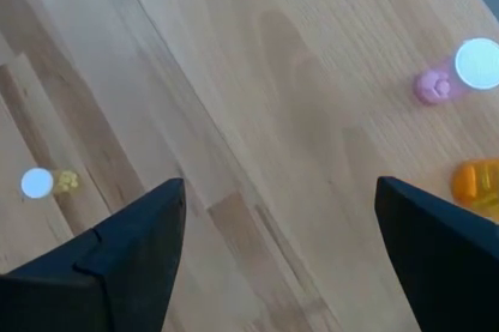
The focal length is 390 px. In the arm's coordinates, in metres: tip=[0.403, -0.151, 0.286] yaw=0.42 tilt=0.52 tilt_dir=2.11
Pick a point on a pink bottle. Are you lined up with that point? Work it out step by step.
Pink bottle: pixel (473, 72)
Spot straight below the gripper: (283, 189)
Gap right in the image ≈ 0.095 m
Gap up in the image ≈ 0.057 m
Image right, in the arm's axes = (cos(yaw), sin(yaw)) = (cos(0.42), sin(0.42)) = (0.913, 0.408)
Image up, in the arm's axes = (-sin(yaw), cos(yaw)) = (-0.408, 0.913)
Move = gap right × image right + gap up × image up = 0.095 × (0.913, 0.408) + 0.057 × (-0.408, 0.913) = (0.063, 0.091) m
New position = tip + move = (0.403, -0.151) + (0.063, 0.091) = (0.466, -0.060) m
Length of the move = √(0.063² + 0.091²) = 0.111 m
Lined up (within 0.02 m)? 0.111 ≥ 0.02, so no
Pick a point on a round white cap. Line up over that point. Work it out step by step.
Round white cap: pixel (38, 177)
Spot straight below the gripper: (283, 189)
Gap right in the image ≈ -0.216 m
Gap up in the image ≈ 0.009 m
Image right, in the arm's axes = (cos(yaw), sin(yaw)) = (cos(0.42), sin(0.42)) = (0.913, 0.408)
Image up, in the arm's axes = (-sin(yaw), cos(yaw)) = (-0.408, 0.913)
Move = gap right × image right + gap up × image up = -0.216 × (0.913, 0.408) + 0.009 × (-0.408, 0.913) = (-0.201, -0.080) m
New position = tip + move = (0.403, -0.151) + (-0.201, -0.080) = (0.202, -0.231) m
Length of the move = √((-0.201)² + (-0.080)²) = 0.216 m
Lined up already (within 0.02 m)? 0.216 ≥ 0.02, so no
